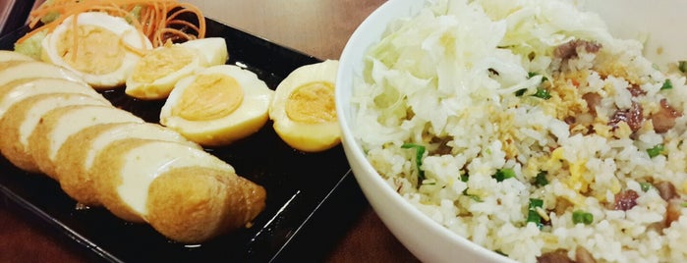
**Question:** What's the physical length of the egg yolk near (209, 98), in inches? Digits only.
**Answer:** 1.3

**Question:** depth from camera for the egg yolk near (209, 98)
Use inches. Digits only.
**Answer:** 14.4

